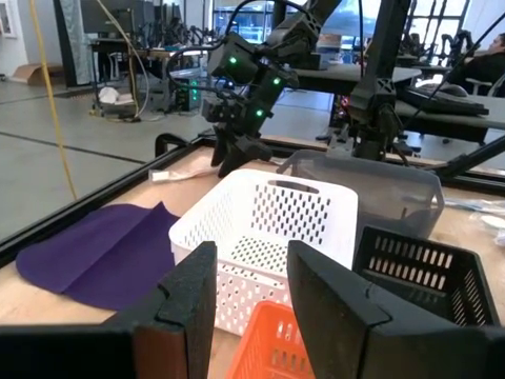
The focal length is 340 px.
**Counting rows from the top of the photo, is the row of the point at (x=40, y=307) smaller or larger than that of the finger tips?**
The row number is larger for the point at (x=40, y=307).

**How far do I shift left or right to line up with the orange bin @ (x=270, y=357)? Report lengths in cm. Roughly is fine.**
Maybe 3 cm to the right.

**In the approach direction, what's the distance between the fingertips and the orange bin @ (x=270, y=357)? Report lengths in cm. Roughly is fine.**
It's 10 cm.

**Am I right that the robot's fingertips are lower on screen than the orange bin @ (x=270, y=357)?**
No.

